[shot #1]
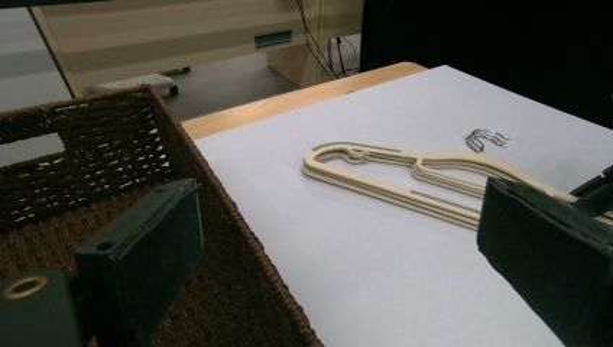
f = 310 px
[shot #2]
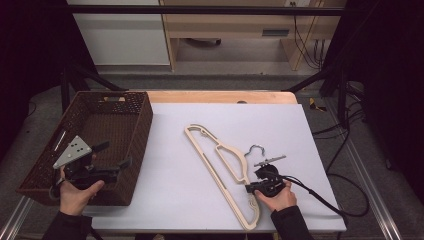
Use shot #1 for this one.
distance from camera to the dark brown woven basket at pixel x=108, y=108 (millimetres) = 313
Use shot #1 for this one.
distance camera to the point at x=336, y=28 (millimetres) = 1723
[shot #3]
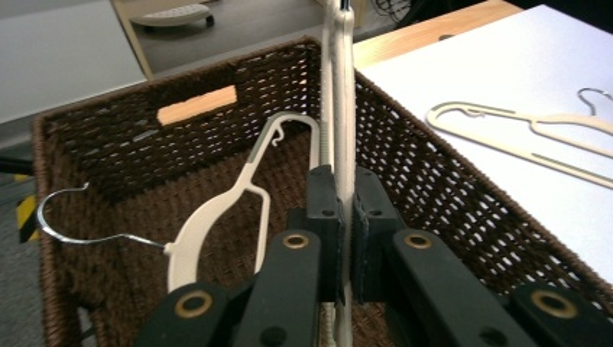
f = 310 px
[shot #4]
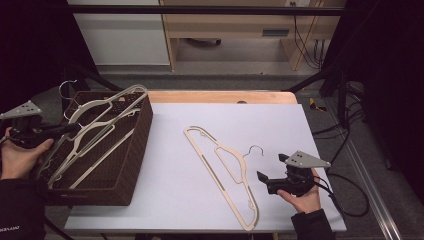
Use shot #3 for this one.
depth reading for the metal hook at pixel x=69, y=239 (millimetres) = 199
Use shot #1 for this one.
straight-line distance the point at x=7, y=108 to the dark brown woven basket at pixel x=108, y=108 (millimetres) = 1173
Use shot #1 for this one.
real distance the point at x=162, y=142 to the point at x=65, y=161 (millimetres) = 92
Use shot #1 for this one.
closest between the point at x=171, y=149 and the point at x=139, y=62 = point at x=171, y=149
